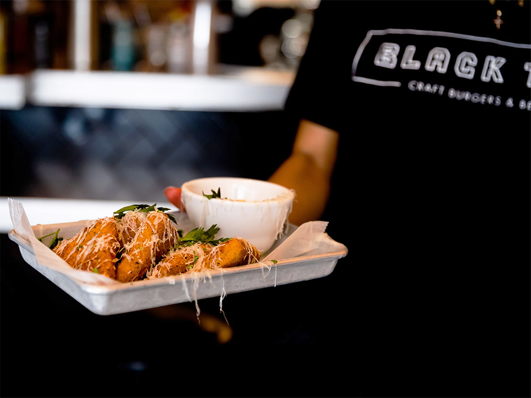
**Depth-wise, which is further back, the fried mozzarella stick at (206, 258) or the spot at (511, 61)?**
The spot at (511, 61)

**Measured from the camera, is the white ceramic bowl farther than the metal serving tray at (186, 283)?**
Yes

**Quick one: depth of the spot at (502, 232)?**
Approximately 88.1cm

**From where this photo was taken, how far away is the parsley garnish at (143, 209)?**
Approximately 63.2cm

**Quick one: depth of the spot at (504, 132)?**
Approximately 86.1cm

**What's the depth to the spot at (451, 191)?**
Approximately 89.4cm

